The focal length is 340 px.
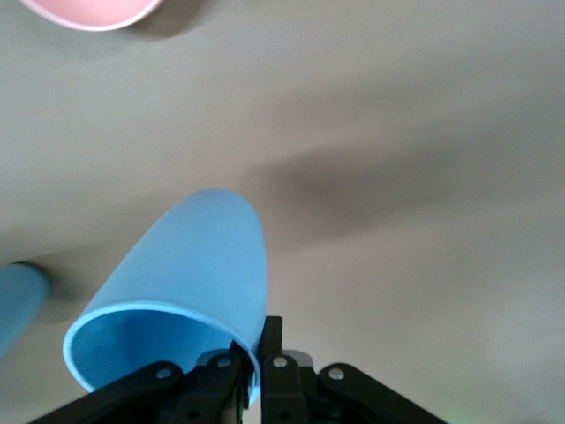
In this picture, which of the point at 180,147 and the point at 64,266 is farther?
the point at 64,266

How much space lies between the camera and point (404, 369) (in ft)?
1.515

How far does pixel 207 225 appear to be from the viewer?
0.541ft

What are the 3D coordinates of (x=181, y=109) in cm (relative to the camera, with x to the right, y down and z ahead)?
(-9.7, -9.7, 31.8)

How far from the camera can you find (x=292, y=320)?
16.61 inches

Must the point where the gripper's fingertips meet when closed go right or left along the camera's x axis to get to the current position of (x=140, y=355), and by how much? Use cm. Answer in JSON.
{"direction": "left", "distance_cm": 5.8}

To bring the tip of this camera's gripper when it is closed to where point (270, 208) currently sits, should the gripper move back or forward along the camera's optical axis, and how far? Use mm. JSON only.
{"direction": "forward", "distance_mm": 197}

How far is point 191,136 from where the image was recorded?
1.078 feet

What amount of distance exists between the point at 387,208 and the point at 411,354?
0.718 feet

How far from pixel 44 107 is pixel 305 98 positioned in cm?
24.2

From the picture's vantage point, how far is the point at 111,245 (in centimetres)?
37.4

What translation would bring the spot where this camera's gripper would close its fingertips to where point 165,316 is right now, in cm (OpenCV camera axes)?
(-5.4, -0.4, 2.0)

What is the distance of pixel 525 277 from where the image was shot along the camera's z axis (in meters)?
0.405

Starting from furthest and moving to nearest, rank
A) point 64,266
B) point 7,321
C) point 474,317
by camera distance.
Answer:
1. point 474,317
2. point 64,266
3. point 7,321

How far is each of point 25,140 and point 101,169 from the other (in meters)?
0.073

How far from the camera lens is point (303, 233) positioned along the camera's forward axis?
14.72 inches

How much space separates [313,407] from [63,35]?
347mm

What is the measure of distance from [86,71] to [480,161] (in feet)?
1.267

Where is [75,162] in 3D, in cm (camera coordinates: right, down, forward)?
(-20.8, -5.1, 33.6)

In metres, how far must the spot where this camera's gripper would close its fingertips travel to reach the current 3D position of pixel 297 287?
0.242

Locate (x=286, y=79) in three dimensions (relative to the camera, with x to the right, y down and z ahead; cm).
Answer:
(0.2, -12.2, 31.0)

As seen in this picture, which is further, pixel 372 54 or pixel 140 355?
pixel 372 54

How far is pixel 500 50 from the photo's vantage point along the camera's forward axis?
304mm

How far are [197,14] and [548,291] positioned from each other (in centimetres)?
49.3

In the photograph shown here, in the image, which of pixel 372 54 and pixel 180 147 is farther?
pixel 180 147

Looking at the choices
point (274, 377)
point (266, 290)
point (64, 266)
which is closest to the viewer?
point (274, 377)

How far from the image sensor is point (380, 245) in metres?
0.382
